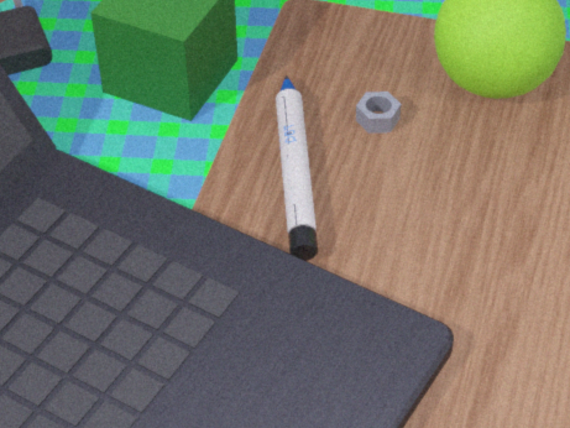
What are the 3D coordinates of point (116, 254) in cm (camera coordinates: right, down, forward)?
(-7.5, 1.8, 59.4)

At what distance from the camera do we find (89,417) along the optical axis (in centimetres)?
53.6

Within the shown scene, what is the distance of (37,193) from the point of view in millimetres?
622

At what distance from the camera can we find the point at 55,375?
1.802 feet

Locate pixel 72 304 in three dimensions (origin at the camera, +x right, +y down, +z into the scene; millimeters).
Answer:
(-92, 39, 575)

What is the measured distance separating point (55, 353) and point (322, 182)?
0.160 metres

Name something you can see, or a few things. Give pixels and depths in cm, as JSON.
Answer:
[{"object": "plug", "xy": [15, 37], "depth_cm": 69.5}, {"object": "marker", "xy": [296, 173], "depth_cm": 62.7}, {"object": "nut", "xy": [377, 104], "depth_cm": 67.1}, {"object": "block", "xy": [166, 36], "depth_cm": 63.7}]

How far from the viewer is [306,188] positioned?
622 mm

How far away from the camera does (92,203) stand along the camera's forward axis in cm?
61.7

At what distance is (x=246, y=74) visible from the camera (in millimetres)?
695

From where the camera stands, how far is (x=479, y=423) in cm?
54.6

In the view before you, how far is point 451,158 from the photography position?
2.135 feet
